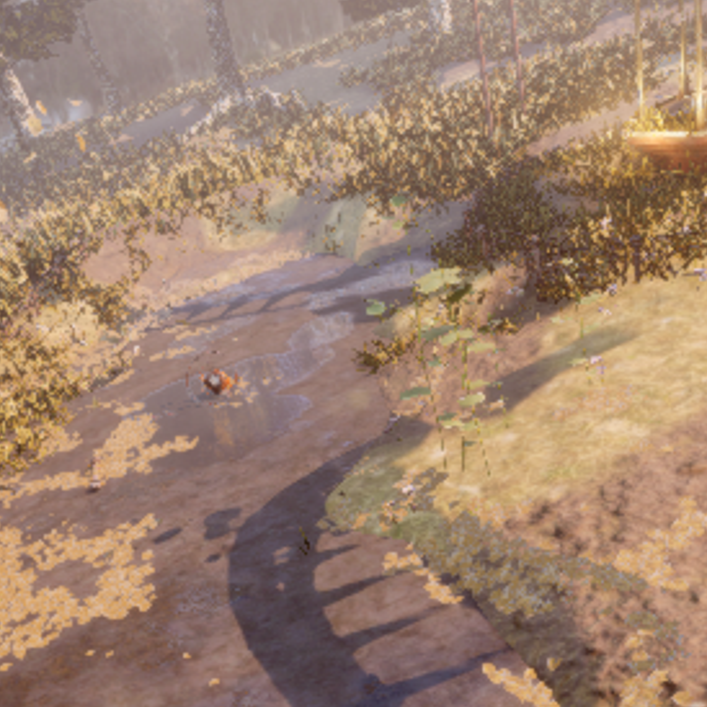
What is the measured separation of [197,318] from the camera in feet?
73.6

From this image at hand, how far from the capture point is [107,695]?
25.4 feet

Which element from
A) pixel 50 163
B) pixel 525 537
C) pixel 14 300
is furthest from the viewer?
pixel 50 163

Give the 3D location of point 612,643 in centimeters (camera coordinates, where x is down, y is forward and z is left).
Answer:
(235, 660, -208)

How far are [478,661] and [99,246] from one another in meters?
23.7

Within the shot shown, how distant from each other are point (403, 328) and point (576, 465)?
7.56 m

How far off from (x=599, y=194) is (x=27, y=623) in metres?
15.0

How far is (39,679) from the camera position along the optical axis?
8243 mm

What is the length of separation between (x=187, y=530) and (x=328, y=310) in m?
9.62

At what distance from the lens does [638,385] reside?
10.8 metres

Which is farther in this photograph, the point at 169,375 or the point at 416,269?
the point at 416,269

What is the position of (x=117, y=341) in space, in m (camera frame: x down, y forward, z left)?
(-0.25, 22.26, 6.42)

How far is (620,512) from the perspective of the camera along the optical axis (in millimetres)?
8239

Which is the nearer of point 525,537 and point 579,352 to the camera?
point 525,537

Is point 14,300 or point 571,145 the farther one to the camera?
point 571,145

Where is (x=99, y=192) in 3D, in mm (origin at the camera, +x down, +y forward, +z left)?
(-7990, 43934, 13243)

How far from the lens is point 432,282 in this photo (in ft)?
31.5

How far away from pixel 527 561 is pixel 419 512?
1.96 metres

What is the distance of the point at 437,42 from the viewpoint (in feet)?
162

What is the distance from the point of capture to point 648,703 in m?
5.91

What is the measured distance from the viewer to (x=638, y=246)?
13719mm

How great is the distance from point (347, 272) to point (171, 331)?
492cm

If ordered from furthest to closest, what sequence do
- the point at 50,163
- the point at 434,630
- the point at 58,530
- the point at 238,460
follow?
the point at 50,163 → the point at 238,460 → the point at 58,530 → the point at 434,630
